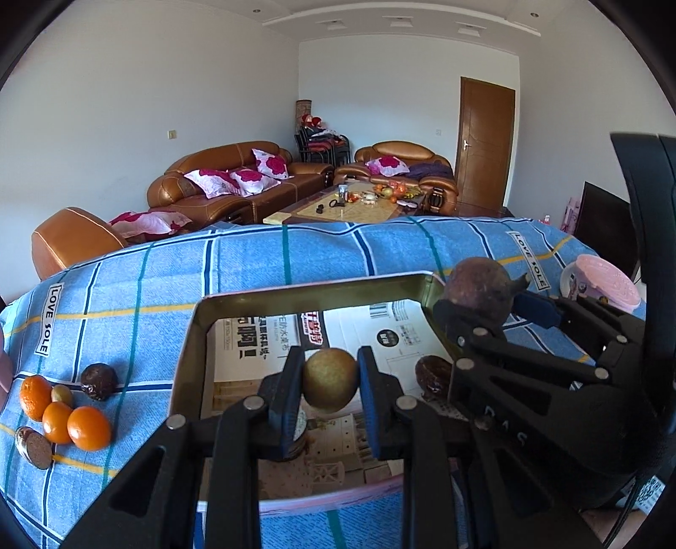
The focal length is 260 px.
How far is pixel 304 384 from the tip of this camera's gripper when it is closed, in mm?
31

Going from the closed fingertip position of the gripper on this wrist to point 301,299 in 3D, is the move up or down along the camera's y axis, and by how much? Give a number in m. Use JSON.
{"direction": "up", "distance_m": 0.026}

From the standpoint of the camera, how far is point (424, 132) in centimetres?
322.3

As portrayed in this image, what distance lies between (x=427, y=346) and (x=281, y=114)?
4142mm

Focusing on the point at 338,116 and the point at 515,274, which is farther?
the point at 338,116

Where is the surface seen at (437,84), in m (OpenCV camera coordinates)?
(1.612, -3.074, 2.730)

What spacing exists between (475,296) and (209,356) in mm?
193

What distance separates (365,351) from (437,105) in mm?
4274

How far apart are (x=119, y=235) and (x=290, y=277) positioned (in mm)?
942

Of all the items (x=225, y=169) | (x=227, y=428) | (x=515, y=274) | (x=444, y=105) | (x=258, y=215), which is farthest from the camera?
(x=444, y=105)

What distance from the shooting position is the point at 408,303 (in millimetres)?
234

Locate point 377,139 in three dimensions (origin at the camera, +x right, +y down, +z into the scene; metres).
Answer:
(0.727, -2.333, 3.503)

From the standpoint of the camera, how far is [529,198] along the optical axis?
2587 mm

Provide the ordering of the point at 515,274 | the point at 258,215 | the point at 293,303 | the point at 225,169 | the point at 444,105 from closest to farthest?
the point at 293,303 < the point at 515,274 < the point at 258,215 < the point at 225,169 < the point at 444,105

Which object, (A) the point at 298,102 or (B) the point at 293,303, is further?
(A) the point at 298,102

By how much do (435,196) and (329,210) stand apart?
183.9 cm

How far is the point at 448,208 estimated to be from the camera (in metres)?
2.746

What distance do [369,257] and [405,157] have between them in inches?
139.81

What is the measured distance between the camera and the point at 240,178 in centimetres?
210.3

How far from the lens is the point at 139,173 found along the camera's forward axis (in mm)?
1665

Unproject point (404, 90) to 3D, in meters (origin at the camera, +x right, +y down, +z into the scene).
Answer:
(1.119, -3.009, 2.953)

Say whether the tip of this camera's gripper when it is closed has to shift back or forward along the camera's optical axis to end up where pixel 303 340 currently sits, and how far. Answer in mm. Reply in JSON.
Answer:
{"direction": "forward", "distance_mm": 75}

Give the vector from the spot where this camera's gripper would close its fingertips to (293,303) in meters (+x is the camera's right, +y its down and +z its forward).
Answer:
(-0.029, -0.023, 0.076)

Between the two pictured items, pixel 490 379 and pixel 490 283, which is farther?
pixel 490 283

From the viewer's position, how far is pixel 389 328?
219mm

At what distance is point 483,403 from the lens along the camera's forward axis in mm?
69

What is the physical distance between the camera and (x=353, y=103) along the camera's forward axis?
329.9 cm
